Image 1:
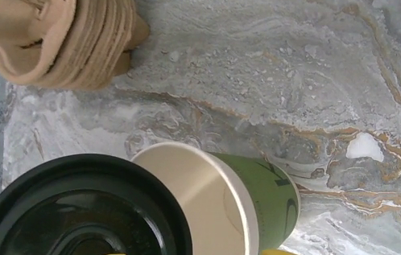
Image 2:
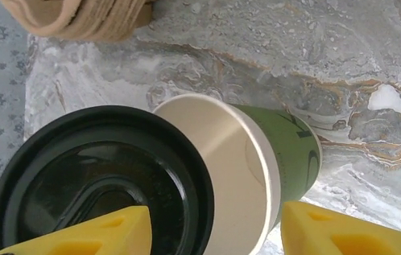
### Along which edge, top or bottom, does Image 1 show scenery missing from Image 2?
Top

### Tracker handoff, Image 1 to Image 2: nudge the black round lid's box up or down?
Up

